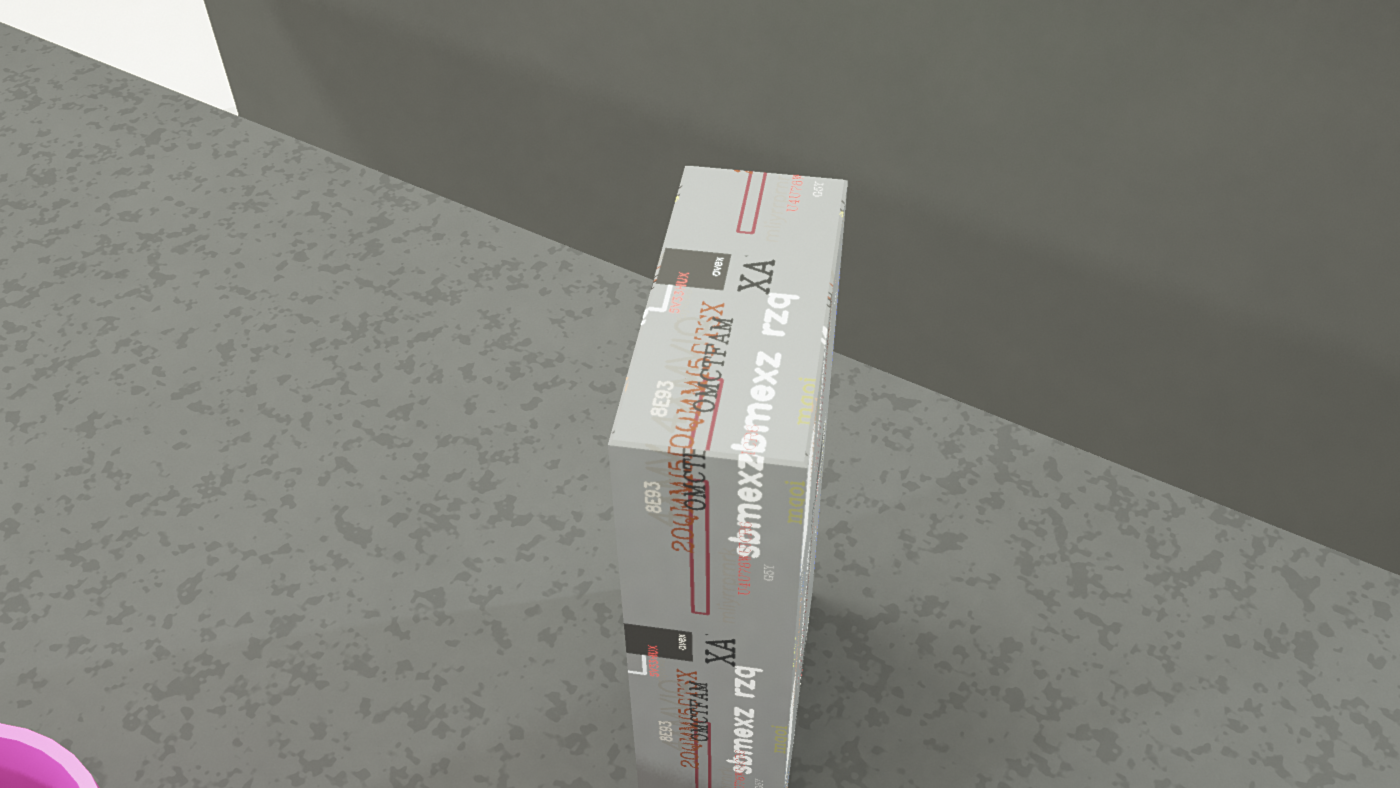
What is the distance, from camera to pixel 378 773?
39.6 centimetres

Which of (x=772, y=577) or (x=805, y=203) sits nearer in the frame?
(x=772, y=577)

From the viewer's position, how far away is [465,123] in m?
0.95

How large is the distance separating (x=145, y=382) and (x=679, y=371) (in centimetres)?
31.0

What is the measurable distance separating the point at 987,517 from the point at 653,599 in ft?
0.64

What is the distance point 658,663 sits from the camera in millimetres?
316

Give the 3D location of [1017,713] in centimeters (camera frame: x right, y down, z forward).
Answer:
(9.6, 9.6, 40.8)

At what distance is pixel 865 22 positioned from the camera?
725 millimetres

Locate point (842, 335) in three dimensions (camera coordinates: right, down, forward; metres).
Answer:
(0.094, -0.038, 0.891)

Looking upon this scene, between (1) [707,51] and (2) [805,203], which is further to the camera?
(1) [707,51]

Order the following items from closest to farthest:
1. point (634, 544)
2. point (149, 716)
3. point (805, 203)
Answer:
1. point (634, 544)
2. point (805, 203)
3. point (149, 716)

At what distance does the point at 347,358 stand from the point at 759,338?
0.28 metres

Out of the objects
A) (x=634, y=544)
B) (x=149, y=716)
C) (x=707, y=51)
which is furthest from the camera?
(x=707, y=51)

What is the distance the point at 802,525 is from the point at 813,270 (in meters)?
0.06

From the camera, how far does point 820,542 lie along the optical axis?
0.45m

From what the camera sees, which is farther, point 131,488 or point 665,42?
point 665,42

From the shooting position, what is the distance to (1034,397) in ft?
2.74

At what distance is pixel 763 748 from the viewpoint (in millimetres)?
336

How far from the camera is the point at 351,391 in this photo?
504 millimetres

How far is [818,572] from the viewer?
44.4 centimetres

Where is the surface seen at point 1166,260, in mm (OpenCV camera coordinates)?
(249, -71, 721)

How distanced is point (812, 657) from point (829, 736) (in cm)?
2.8

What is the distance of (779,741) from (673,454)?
4.16 inches
